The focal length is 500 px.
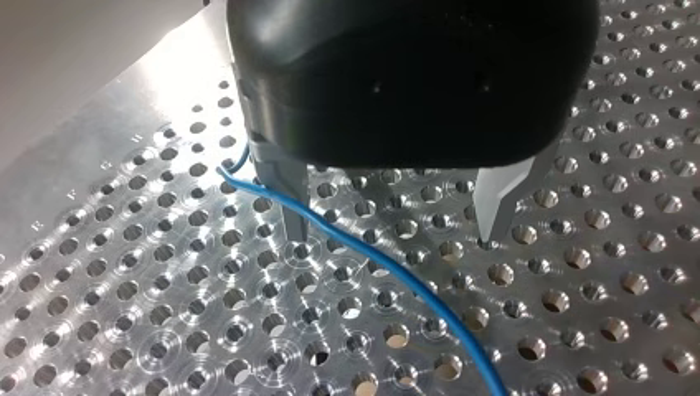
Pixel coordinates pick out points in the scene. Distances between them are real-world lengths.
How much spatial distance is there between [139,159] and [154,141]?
12mm

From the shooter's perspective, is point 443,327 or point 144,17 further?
point 144,17

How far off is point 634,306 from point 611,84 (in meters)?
0.111

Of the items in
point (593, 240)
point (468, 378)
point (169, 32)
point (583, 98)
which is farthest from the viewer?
point (169, 32)

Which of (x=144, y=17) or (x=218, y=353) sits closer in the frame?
(x=218, y=353)

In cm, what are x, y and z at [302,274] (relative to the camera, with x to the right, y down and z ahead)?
(-2.1, 2.4, 19.5)

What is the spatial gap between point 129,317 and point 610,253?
183mm

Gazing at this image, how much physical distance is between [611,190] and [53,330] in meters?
0.225

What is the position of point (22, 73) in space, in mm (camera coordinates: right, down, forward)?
(-197, -83, 296)

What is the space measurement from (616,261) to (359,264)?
0.094 metres

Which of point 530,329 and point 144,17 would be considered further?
point 144,17

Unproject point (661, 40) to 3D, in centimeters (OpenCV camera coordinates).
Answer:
(14.9, -8.4, 24.4)

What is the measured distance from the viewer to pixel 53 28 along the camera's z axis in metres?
0.320

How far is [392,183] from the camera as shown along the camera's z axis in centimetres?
21.5

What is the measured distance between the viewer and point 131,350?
0.610ft

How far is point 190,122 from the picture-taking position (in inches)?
9.95

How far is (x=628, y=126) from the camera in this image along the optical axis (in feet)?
0.710

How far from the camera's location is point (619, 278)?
0.586ft

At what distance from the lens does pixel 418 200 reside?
0.208m

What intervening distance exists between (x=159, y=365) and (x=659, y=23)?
27.7 cm

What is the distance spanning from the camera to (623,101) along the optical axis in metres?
0.225

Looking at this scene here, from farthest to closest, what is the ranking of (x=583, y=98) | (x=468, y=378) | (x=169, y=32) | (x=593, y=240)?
(x=169, y=32), (x=583, y=98), (x=593, y=240), (x=468, y=378)

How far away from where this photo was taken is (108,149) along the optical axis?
0.816 ft
